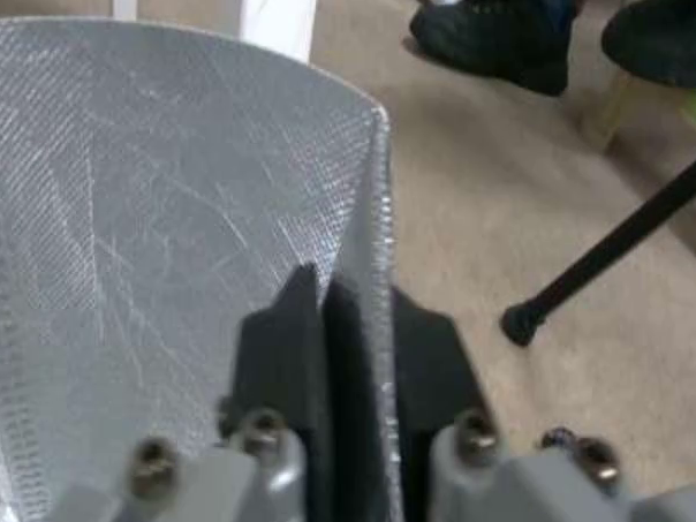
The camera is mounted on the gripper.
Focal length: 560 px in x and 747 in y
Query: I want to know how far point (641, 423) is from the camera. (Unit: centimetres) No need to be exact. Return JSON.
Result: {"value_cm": 52}
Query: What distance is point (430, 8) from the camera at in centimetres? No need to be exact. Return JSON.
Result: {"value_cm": 99}
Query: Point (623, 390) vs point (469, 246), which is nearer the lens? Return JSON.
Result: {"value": "point (623, 390)"}
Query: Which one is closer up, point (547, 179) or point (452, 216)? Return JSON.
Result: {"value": "point (452, 216)"}
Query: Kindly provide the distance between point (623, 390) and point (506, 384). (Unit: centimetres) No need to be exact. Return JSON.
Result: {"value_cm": 12}
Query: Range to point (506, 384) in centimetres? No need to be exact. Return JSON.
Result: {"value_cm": 51}
